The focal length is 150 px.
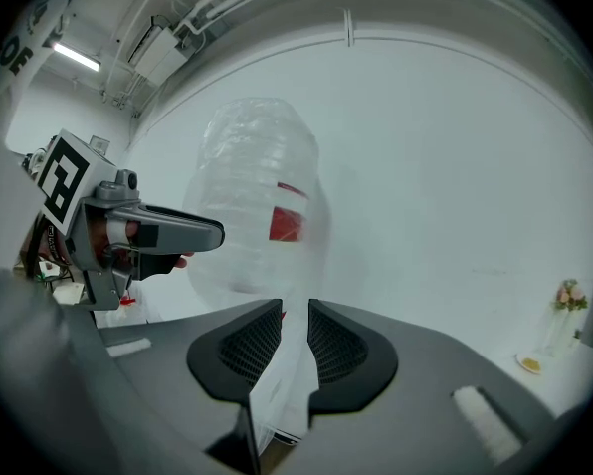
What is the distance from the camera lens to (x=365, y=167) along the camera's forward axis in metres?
0.37

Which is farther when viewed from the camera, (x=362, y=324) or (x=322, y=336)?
(x=322, y=336)

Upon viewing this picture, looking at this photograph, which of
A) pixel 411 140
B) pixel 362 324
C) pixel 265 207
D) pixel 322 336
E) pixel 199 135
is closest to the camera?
pixel 362 324

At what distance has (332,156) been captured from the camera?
40.4 cm

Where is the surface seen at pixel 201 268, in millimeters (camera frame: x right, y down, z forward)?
(-168, 57, 241)

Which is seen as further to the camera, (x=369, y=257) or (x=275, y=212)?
(x=369, y=257)

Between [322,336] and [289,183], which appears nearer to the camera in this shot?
[322,336]

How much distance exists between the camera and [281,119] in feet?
0.74

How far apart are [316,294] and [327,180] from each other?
32.0cm

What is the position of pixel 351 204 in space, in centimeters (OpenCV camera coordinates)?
(14.8, -8.6, 38.3)

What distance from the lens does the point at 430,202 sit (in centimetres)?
31.0

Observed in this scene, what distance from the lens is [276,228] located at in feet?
0.81

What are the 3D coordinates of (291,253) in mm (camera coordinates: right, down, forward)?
(-10, 29, 276)

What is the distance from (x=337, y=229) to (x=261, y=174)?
249 mm

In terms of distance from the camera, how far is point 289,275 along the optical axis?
0.934 feet

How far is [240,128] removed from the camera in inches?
8.44

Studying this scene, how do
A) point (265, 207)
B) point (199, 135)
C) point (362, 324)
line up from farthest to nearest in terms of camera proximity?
point (199, 135) > point (265, 207) > point (362, 324)

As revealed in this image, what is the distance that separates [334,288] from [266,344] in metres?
0.33

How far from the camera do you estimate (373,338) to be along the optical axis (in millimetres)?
62

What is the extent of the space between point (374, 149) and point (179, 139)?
111.3 cm

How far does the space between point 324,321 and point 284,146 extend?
26.0 cm

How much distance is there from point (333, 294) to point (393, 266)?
169 mm

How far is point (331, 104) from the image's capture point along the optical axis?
407 mm
